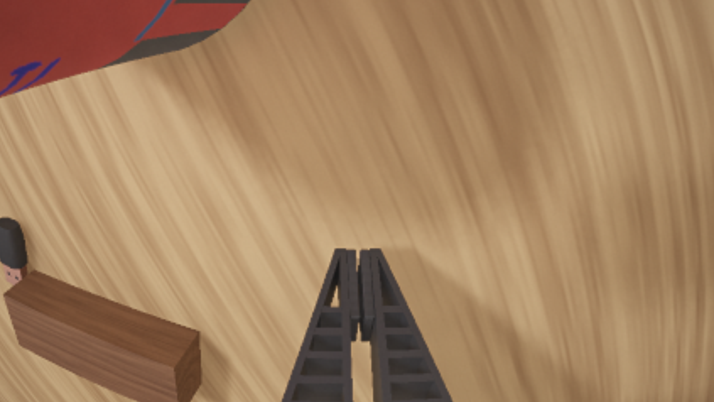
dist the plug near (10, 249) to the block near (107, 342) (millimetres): 60
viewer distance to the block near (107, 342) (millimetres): 134
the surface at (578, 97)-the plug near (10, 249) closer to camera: surface at (578, 97)
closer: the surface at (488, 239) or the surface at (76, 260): surface at (488, 239)
